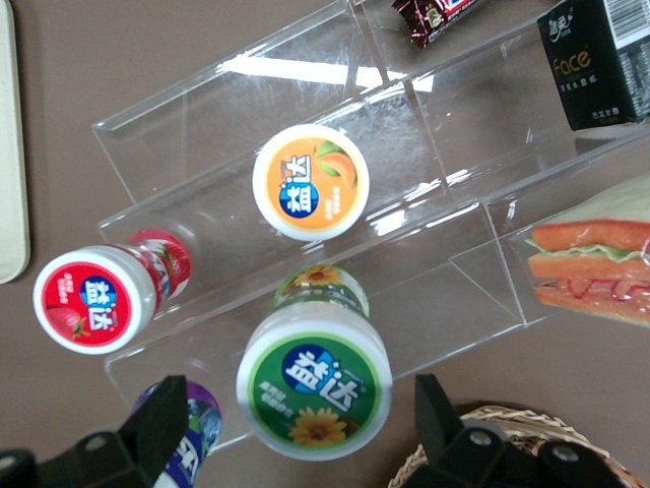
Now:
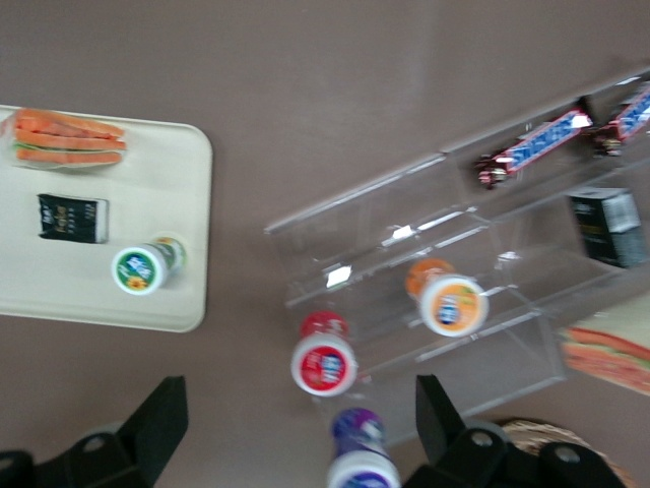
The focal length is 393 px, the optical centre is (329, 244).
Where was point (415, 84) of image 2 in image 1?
out of view
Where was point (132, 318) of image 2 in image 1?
out of view
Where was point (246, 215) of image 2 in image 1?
[77, 112]
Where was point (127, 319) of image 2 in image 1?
out of view
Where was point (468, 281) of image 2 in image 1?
[334, 132]
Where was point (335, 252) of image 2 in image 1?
[208, 164]
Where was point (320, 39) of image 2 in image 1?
out of view
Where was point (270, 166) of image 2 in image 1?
[105, 37]
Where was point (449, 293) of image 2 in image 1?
[294, 154]
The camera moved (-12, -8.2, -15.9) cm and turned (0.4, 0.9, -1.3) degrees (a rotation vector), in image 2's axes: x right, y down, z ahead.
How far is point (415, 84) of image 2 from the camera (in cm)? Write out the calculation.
Match in image 1: out of view, so can't triangulate
Depth ≈ 47.1 cm
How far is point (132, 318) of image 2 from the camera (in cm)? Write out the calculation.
Match in image 1: out of view, so can't triangulate
Depth ≈ 51.9 cm
